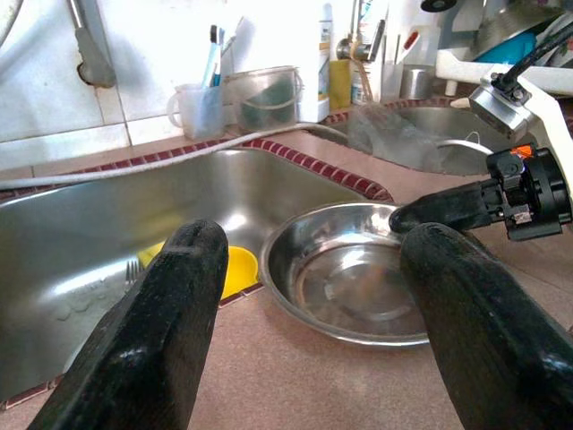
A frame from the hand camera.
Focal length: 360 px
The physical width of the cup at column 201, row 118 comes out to 9 centimeters.
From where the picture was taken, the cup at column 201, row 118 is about 55 centimeters away.
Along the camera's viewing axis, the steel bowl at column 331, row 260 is 29 centimeters out.
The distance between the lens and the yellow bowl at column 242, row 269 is 44 centimeters.
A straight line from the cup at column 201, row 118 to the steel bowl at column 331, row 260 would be 36 centimeters long.
